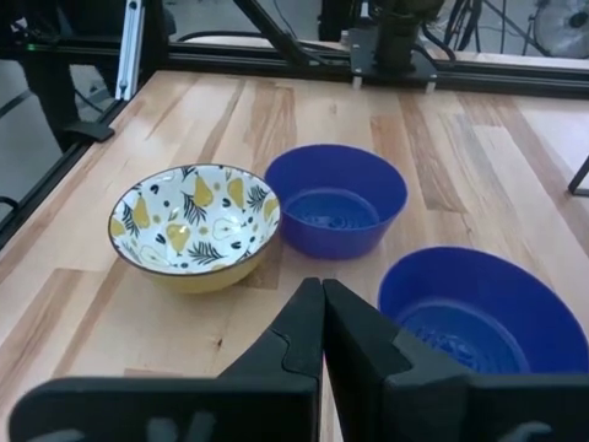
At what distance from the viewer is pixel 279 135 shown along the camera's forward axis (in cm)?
48.2

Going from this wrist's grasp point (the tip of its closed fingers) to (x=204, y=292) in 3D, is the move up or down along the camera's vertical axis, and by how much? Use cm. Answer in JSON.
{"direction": "down", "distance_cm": 3.5}

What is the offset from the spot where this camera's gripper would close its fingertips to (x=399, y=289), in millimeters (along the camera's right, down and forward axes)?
(65, 28, 168)

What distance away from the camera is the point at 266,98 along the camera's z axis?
1.827ft

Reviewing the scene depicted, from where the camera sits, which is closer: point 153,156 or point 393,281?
point 393,281

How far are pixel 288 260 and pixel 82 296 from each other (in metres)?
0.159

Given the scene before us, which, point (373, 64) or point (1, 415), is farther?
point (373, 64)

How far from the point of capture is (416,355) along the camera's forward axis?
2.57 inches

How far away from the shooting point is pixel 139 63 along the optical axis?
0.551 m

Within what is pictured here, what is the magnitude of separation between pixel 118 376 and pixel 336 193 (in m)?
0.243

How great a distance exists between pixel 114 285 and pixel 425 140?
380mm

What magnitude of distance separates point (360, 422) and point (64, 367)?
0.242 m

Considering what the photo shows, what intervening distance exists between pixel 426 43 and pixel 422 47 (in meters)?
0.055

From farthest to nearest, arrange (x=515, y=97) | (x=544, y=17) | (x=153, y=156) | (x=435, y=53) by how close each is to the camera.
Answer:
(x=544, y=17)
(x=435, y=53)
(x=515, y=97)
(x=153, y=156)

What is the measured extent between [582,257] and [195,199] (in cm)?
33.4

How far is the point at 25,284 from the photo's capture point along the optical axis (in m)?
0.294

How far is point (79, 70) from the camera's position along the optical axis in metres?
0.651

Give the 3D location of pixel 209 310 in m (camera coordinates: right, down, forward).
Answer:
(-0.062, 0.065, 0.287)

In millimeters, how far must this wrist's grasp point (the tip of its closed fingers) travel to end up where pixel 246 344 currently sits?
176

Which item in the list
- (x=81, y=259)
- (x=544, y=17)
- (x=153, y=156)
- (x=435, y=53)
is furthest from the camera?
(x=544, y=17)

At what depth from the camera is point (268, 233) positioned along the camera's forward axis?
284 mm

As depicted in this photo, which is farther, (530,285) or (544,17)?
(544,17)

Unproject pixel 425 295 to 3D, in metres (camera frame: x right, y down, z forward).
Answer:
(0.095, 0.054, 0.292)

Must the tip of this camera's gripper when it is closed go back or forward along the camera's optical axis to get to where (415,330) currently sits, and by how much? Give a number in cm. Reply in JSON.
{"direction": "forward", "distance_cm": 17.2}

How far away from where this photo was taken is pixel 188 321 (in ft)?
0.915

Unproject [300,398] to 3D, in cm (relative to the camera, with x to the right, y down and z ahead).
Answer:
(0.0, 1.6, 3.6)

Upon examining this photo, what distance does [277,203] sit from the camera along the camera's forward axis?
0.292m
